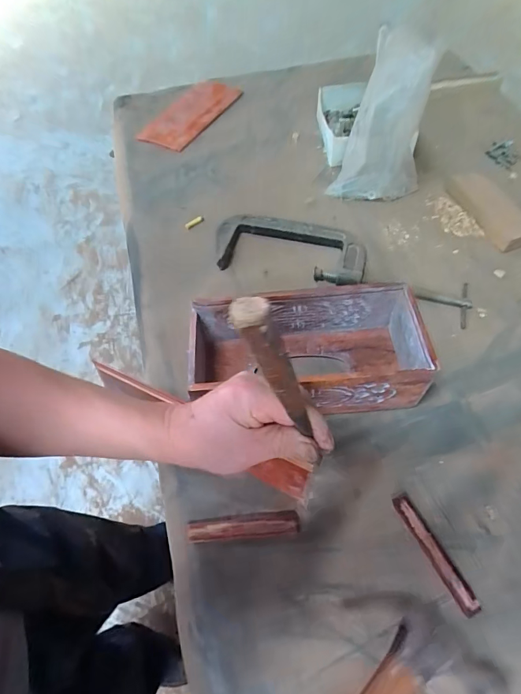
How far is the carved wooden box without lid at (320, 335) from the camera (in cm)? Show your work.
Endpoints: (188, 362), (432, 346)
Physical span ~ 29.6 cm
Span in pixels = sqrt((432 - 188)**2 + (362 - 346)**2) = 245 px
Focal length ~ 400 px
Distance from the camera = focal length * physical span / span in pixels = 400 * 29.6 / 245 = 48.3 cm
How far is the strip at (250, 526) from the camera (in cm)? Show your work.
Endpoints: (187, 533), (300, 519)
Physical span ~ 12.1 cm
Span in pixels = sqrt((300 - 187)**2 + (533 - 519)**2) = 114 px
Distance from the camera = focal length * physical span / span in pixels = 400 * 12.1 / 114 = 42.5 cm
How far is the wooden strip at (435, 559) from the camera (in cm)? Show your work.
Endpoints: (397, 494), (476, 614)
Physical span ~ 14.4 cm
Span in pixels = sqrt((476 - 397)**2 + (614 - 494)**2) = 144 px
Distance from the camera = focal length * physical span / span in pixels = 400 * 14.4 / 144 = 40.0 cm
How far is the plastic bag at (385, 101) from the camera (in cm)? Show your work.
Endpoints: (419, 33), (364, 200)
Physical span ~ 29.6 cm
Span in pixels = sqrt((419 - 364)**2 + (200 - 33)**2) = 176 px
Distance from the camera = focal length * physical span / span in pixels = 400 * 29.6 / 176 = 67.3 cm
